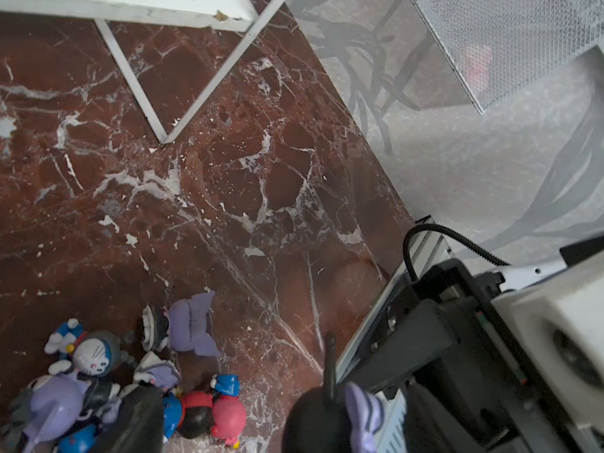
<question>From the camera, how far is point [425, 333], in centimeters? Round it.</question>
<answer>It's 16 centimeters away.</answer>
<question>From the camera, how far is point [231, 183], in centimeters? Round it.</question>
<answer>It's 41 centimeters away.</answer>
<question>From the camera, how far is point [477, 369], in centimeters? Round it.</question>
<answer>It's 16 centimeters away.</answer>
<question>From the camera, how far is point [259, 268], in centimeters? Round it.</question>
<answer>It's 39 centimeters away.</answer>
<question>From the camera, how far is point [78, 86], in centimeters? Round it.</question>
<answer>It's 32 centimeters away.</answer>
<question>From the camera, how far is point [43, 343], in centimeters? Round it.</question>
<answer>It's 24 centimeters away.</answer>
